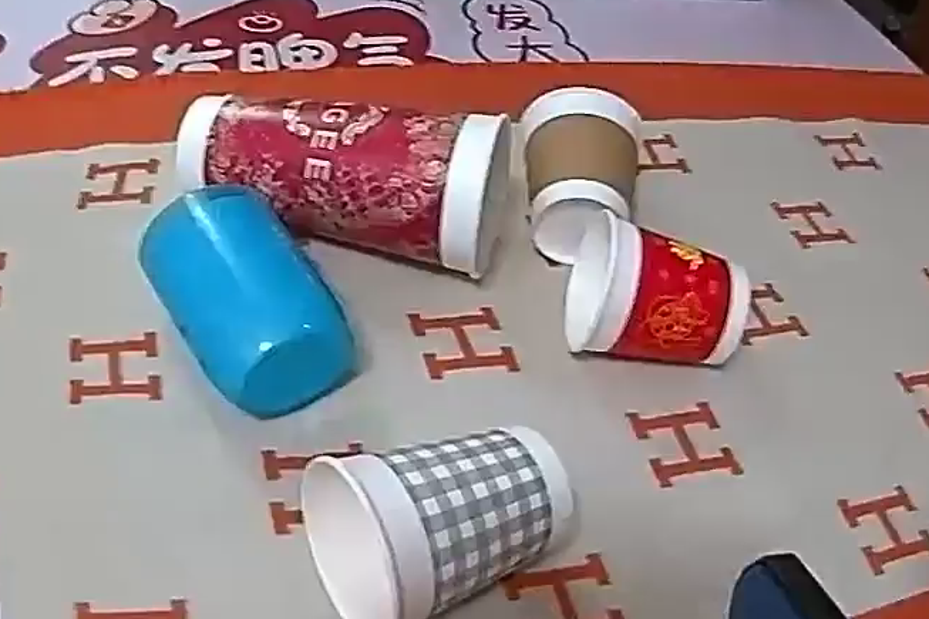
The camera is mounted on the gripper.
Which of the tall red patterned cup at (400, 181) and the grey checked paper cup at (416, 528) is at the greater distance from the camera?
The tall red patterned cup.
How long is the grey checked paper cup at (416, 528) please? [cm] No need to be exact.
10 centimeters.
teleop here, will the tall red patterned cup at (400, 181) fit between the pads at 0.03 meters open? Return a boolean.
False
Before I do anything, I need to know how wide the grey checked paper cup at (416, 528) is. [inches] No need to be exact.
2 inches.
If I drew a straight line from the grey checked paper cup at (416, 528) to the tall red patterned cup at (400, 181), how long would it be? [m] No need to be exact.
0.19 meters.
